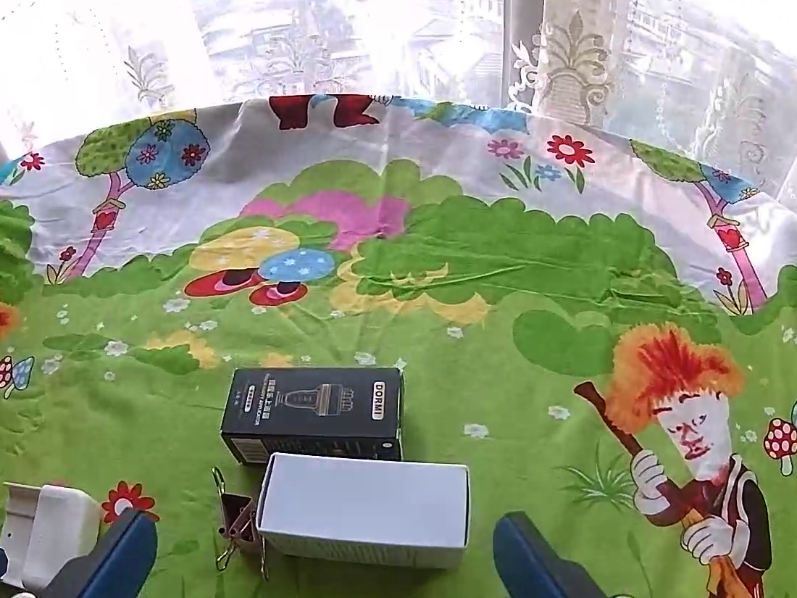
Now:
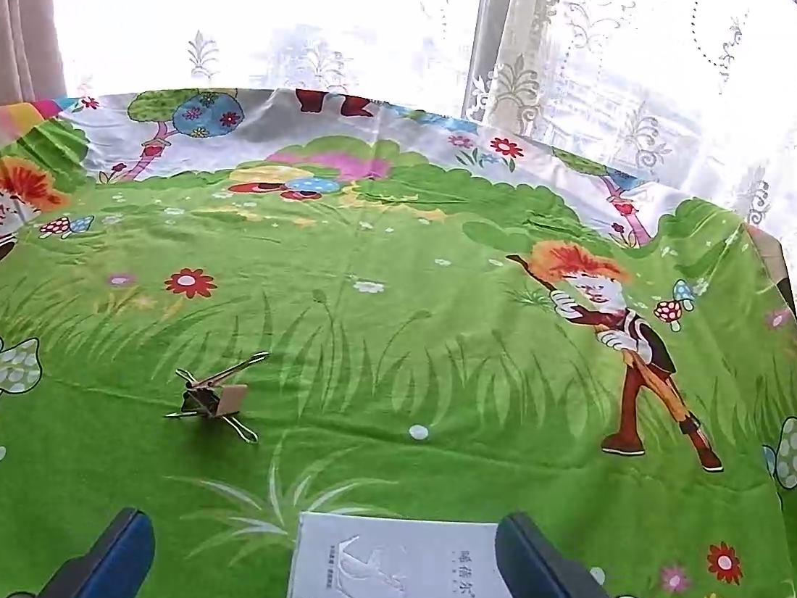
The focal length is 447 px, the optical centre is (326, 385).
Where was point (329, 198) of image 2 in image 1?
[317, 296]
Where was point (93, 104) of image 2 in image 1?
[36, 163]
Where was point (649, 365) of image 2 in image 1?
[740, 569]
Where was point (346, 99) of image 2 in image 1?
[339, 101]
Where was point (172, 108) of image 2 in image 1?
[124, 150]
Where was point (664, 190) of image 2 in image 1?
[782, 216]
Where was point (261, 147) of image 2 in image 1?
[234, 192]
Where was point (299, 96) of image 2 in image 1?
[275, 107]
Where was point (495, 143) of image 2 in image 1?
[553, 144]
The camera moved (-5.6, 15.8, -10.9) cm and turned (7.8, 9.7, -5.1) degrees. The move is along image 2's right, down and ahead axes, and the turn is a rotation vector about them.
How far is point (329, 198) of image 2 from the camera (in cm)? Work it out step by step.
Match in image 1: (317, 296)
Lens distortion: too large to triangulate
Depth by eye ≈ 40.4 cm
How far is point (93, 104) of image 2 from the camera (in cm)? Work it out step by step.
Match in image 1: (36, 163)
Lens distortion: too large to triangulate
Depth by eye ≈ 48.6 cm
